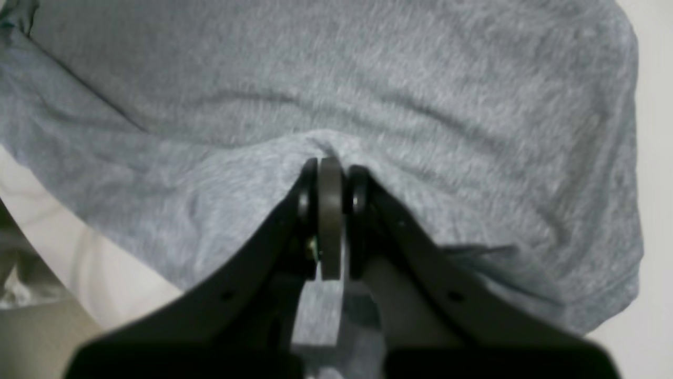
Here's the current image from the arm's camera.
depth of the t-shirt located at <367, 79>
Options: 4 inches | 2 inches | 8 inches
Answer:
8 inches
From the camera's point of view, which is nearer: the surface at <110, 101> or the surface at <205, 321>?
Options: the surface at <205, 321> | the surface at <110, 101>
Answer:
the surface at <205, 321>
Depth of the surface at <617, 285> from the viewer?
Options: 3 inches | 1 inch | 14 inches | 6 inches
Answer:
6 inches
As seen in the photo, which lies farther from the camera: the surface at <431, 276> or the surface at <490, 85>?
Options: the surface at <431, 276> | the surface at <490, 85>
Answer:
the surface at <490, 85>
